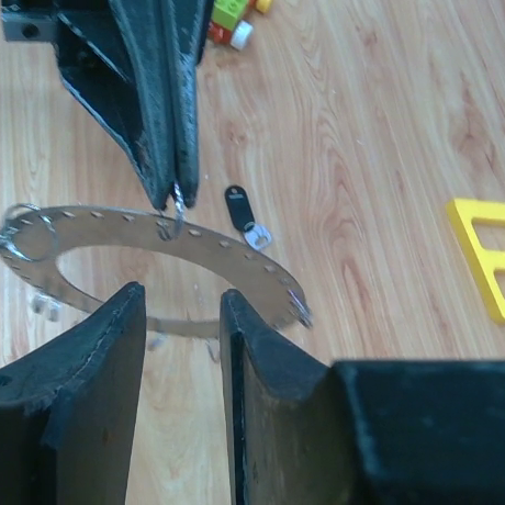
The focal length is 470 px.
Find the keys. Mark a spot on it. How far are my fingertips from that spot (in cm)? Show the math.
Where the fingertips would meet: pixel (181, 296), depth ≈ 14.9 cm
Keys: pixel (242, 209), depth ≈ 43.8 cm
Ahead = object depth - fingertip depth = 43.8 - 14.9 = 28.9 cm
Right of the fingertips ≈ 4.5 cm
Down from the fingertips ≈ -4.5 cm
Total distance = √(ahead² + right² + down²) = √(28.9² + 4.5² + (-4.5)²) = 29.6 cm
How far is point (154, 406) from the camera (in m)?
0.372
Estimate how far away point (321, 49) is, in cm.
52.9
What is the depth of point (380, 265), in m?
0.453
